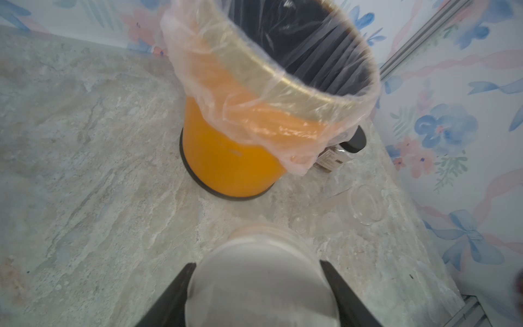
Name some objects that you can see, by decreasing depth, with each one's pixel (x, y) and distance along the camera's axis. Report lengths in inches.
- jar with black lid: [332, 157], 17.6 in
- clear plastic cup: [361, 206], 10.2 in
- orange trash can: [268, 84], 5.7 in

